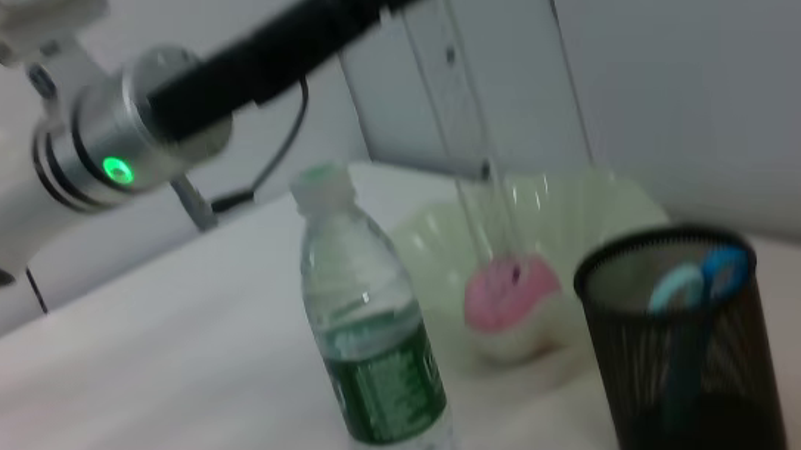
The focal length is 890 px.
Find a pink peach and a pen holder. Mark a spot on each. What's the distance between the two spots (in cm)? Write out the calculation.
Pink peach: at (515, 297), depth ≈ 55.3 cm
Pen holder: at (688, 384), depth ≈ 40.0 cm
Gap in the image plane ≈ 5.4 cm
Depth gap = 55.3 - 40.0 = 15.3 cm
Total distance = √(gap in the image plane² + depth gap²) = √(5.4² + 15.3²) = 16.2 cm
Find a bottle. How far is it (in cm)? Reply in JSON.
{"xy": [375, 356], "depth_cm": 46.7}
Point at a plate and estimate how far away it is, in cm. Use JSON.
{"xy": [608, 198], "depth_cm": 64.7}
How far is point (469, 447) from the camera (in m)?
0.51
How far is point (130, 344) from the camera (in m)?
0.77
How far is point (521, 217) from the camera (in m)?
0.70
